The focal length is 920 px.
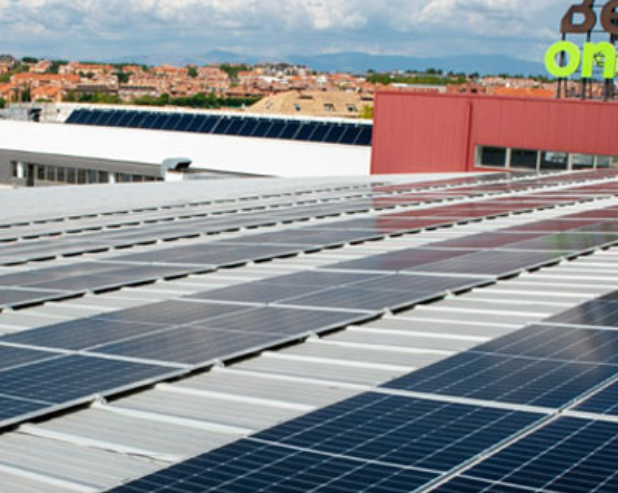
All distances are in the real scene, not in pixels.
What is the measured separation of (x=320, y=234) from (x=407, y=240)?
2237mm

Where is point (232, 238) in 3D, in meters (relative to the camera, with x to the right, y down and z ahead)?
(-1.86, -0.17, 22.50)

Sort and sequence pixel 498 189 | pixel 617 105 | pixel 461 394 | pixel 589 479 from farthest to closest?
pixel 617 105, pixel 498 189, pixel 461 394, pixel 589 479

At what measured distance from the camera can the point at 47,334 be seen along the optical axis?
1281 centimetres

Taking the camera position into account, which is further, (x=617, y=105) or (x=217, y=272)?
(x=617, y=105)

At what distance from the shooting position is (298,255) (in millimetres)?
19526

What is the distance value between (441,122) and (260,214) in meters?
24.5

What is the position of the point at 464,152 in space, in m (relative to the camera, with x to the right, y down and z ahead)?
(8.33, -5.01, 49.64)

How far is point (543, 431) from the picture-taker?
8117 mm

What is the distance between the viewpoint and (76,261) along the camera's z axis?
19.6m

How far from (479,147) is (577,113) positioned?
5404mm

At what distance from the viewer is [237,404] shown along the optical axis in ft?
32.4

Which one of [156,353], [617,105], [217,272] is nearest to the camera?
[156,353]

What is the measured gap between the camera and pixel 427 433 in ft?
27.1

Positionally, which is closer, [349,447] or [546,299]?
[349,447]

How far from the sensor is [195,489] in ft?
24.1

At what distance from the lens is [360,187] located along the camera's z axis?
1470 inches

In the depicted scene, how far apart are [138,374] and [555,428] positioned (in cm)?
485

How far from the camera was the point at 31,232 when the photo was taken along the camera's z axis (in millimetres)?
24985

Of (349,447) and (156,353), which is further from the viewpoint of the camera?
(156,353)

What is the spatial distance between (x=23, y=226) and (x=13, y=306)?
11958 mm

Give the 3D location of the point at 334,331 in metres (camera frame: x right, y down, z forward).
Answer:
(0.36, 1.20, 12.83)

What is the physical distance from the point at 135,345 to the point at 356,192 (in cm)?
2343
